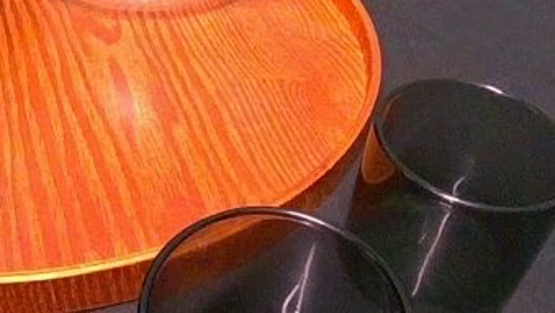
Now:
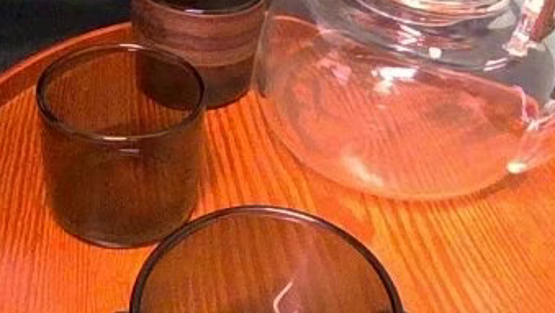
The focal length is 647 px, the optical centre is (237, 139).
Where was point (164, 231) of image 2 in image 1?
out of view
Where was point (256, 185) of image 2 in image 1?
[23, 18]
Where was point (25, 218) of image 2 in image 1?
out of view
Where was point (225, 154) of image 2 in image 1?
out of view
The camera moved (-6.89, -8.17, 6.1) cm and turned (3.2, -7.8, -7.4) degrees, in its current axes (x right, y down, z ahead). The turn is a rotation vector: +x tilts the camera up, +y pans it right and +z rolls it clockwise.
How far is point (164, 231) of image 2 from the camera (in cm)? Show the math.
Match in image 1: out of view, so can't triangulate
Depth by eye ≈ 27.1 cm
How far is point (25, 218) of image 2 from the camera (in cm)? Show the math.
Match in image 1: out of view, so can't triangulate
Depth by eye ≈ 27.4 cm
